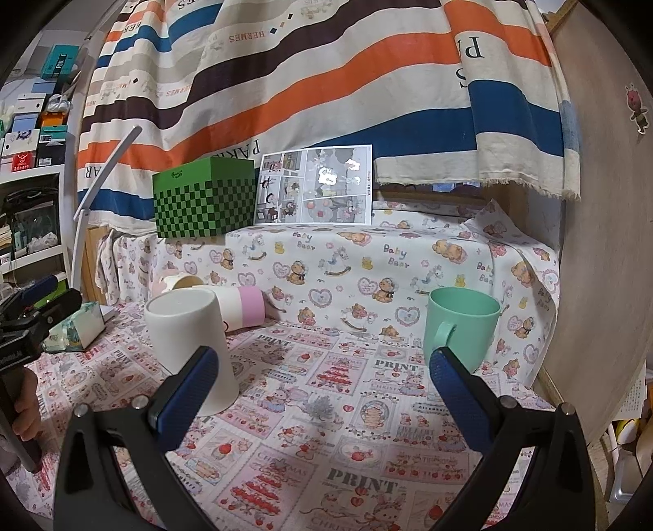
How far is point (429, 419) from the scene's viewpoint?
0.648 feet

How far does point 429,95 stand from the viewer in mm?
262

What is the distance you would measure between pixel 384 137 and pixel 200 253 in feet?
1.271

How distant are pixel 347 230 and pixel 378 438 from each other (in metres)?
0.275

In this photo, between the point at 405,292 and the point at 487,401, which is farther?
the point at 405,292

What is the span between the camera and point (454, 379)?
0.081 m

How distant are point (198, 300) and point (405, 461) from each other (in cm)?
22.6

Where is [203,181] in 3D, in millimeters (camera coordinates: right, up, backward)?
(-198, 152, -352)

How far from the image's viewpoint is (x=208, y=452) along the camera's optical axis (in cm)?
15.7

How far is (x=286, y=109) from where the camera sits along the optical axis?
0.420m

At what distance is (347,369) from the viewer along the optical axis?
28.6 cm

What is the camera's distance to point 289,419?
208mm

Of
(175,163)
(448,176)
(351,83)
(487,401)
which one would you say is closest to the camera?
(487,401)

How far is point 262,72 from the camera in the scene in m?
0.392

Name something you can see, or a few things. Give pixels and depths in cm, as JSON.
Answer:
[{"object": "green cup", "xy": [461, 327], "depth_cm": 22.3}, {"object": "printed cloth", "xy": [327, 409], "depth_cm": 22.2}]

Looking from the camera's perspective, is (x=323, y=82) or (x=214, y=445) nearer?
(x=214, y=445)

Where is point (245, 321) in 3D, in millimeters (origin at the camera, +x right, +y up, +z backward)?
(-118, -68, -357)

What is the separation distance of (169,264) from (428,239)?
0.491 meters
